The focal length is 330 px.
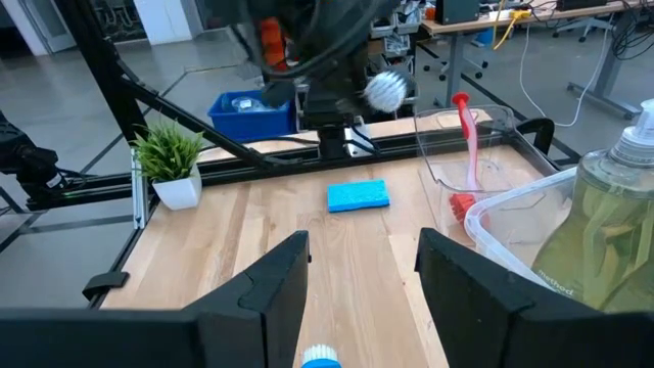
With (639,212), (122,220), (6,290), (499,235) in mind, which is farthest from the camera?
(122,220)

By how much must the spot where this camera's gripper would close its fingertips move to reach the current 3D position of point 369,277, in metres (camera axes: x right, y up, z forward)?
(0.045, -0.107, 0.337)

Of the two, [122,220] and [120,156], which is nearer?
[122,220]

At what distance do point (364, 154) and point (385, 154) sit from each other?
0.044 meters

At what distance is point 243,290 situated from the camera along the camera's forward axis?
0.065 meters

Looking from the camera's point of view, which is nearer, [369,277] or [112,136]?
[369,277]

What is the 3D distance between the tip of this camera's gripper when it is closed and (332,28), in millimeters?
262

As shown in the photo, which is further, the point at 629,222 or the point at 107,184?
the point at 107,184

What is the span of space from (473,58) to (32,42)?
6277 mm

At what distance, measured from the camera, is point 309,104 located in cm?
59.7

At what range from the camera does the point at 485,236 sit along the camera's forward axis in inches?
11.17

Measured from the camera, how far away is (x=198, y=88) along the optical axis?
386.0 cm

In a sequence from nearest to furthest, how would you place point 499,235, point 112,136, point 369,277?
point 499,235
point 369,277
point 112,136

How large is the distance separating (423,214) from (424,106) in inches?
100.91

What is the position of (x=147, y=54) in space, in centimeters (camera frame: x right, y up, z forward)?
(-290.0, 209.1, 522.7)

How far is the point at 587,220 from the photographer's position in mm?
281

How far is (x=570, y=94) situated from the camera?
2.827 meters

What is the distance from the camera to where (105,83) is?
544 millimetres

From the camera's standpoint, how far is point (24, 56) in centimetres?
528.2

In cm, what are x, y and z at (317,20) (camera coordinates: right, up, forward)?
(-1.1, 15.5, 31.0)

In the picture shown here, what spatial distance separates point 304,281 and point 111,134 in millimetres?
3620

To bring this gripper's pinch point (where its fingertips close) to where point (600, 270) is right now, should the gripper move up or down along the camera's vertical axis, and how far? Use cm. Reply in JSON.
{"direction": "down", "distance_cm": 5.7}

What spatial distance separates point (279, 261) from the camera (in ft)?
0.263

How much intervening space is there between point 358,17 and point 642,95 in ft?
11.039

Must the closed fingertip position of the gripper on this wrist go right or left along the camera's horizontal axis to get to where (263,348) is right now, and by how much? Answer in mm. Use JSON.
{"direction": "left", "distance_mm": 22}

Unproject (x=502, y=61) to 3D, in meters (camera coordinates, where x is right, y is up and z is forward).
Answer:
(1.979, 1.405, 3.719)

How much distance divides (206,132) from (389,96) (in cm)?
36.9
